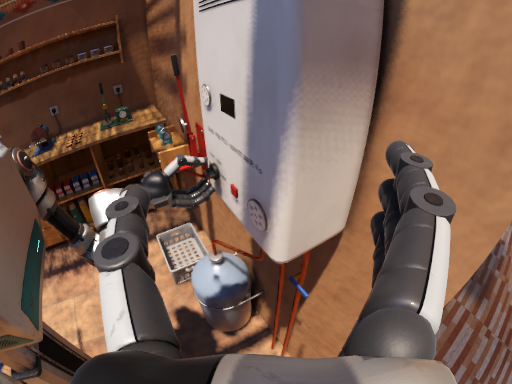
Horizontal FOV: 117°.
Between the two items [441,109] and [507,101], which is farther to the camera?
[441,109]

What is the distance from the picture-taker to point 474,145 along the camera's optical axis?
248mm

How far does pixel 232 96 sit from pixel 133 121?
6.083 ft

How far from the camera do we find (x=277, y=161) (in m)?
0.34

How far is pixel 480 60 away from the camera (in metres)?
0.20

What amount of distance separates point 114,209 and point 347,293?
2.148 ft

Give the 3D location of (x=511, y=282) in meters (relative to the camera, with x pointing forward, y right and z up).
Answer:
(1.345, 2.377, -0.842)

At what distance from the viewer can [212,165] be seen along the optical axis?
1.868ft

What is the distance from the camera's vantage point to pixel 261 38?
27.4 cm

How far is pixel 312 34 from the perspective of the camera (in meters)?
0.24

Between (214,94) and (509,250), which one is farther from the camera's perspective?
(509,250)

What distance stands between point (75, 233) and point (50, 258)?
6.144 feet

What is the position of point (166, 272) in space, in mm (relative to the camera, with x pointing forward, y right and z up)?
(1736, -672, -605)

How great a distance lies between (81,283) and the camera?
157.8cm

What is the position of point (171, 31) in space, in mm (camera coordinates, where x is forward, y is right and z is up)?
(1235, -508, 965)

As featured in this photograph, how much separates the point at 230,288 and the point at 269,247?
74.7 cm

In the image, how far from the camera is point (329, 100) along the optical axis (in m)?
0.31

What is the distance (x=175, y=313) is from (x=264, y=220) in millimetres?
1388

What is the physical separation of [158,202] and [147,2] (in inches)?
85.91

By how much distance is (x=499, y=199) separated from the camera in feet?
0.76

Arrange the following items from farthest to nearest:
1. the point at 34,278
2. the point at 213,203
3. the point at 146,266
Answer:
the point at 213,203 > the point at 34,278 > the point at 146,266

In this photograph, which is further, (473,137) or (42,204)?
(42,204)

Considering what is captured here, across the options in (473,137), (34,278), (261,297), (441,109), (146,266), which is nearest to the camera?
(146,266)
